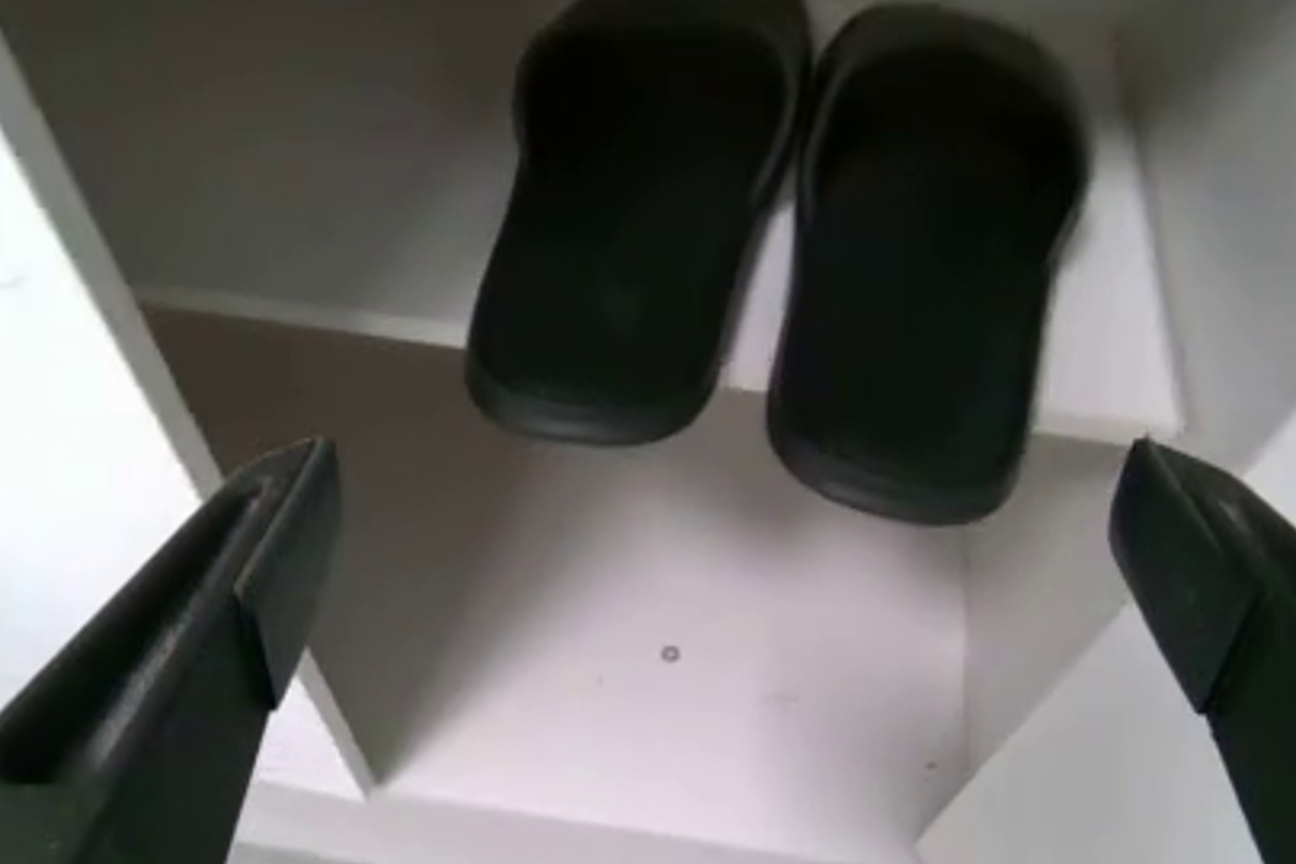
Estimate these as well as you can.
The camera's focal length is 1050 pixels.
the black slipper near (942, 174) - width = 72 mm
